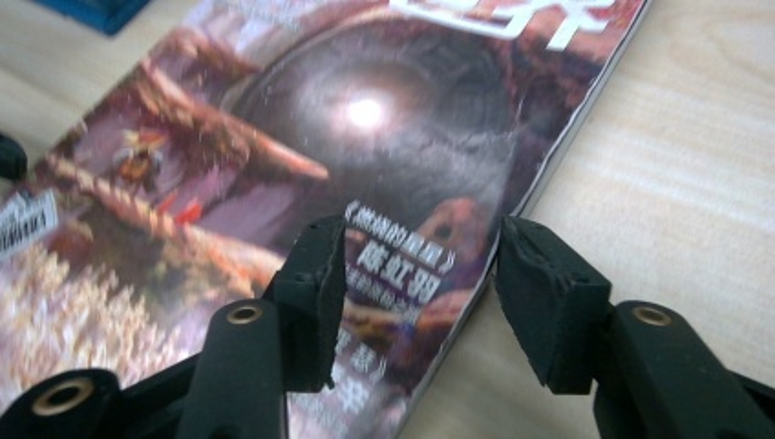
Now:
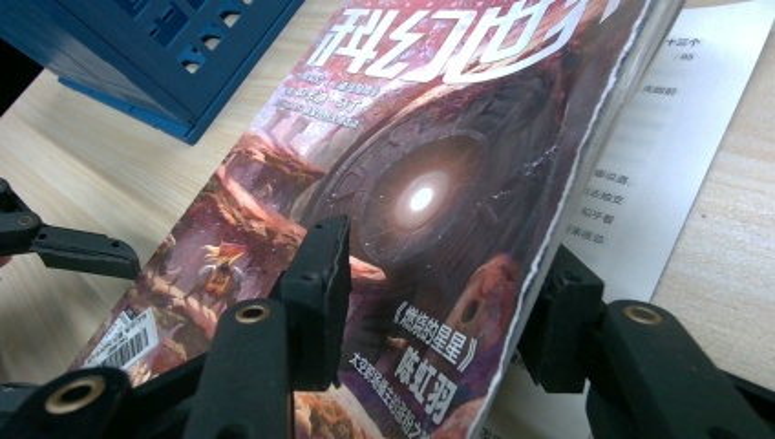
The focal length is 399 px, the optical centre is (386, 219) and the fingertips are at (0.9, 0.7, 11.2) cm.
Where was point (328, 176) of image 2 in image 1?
[263, 71]
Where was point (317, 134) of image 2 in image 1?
[255, 32]
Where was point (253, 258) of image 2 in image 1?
[176, 144]
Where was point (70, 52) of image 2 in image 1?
out of view
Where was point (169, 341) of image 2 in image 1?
[71, 220]
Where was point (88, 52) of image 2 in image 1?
out of view
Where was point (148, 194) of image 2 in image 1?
[53, 84]
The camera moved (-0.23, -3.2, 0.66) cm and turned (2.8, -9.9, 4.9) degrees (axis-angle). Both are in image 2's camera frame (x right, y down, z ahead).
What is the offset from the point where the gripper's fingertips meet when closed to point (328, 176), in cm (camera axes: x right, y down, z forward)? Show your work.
Match in image 1: (263, 71)
Lens distortion: small
Corrected for the turn = (263, 71) rotated by (-2.8, 9.9, -4.9) degrees = (326, 106)
Shift in y = 106 − 176 = -70 px
Pixels from centre = 106 − 219 = -113 px
Depth = (focal length × move down − pixels from centre × move ahead) / shift = (399 × (-3.2) − (-113) × 0.66) / (-70) = (-1276.8 − (-74.58)) / (-70) = -1202.22 / (-70) = 17.2 cm
Right of the camera = (x − centre x) × depth / focal length = (328 − 386) × 17.2 / 399 = -2.5 cm
Down from the camera = (y − centre y) × depth / focal length = (176 − 219) × 17.2 / 399 = -1.9 cm
From the fingertips = (right, down, depth) − fingertips = (-2.5, -1.9, 17.2) − (0.9, 0.7, 11.2) = (-3.4, -2.6, 6.0) cm
Between the fingers? no
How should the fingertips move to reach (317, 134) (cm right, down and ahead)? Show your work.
Match in image 1: (255, 32)
Lens distortion: small
Corrected for the turn = (255, 32) rotated by (-2.8, 9.9, -4.9) degrees = (316, 71)
Shift in y = 71 − 134 = -63 px
Pixels from centre = 71 − 219 = -148 px
Depth = (focal length × move down − pixels from centre × move ahead) / shift = (399 × (-3.2) − (-148) × 0.66) / (-63) = (-1276.8 − (-97.68)) / (-63) = -1179.12 / (-63) = 18.7 cm
Right of the camera = (x − centre x) × depth / focal length = (317 − 386) × 18.7 / 399 = -3.2 cm
Down from the camera = (y − centre y) × depth / focal length = (134 − 219) × 18.7 / 399 = -4.0 cm
From the fingertips = (right, down, depth) − fingertips = (-3.2, -4.0, 18.7) − (0.9, 0.7, 11.2) = (-4.1, -4.7, 7.5) cm
Between the fingers? no
